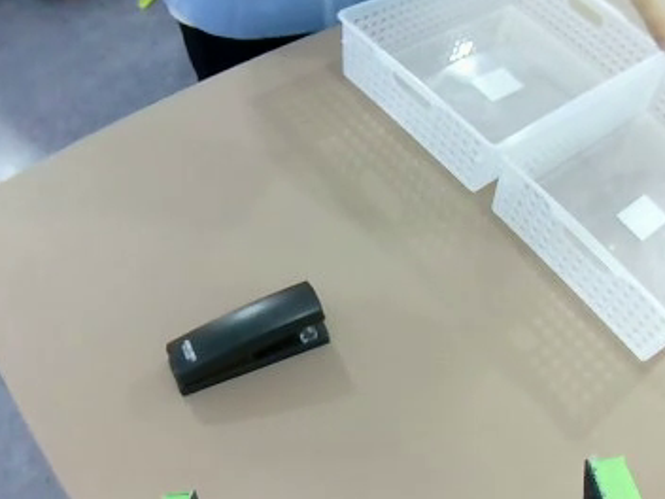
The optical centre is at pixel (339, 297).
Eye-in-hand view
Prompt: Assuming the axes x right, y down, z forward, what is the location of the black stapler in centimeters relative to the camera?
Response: [-6.5, 3.0, 47.5]

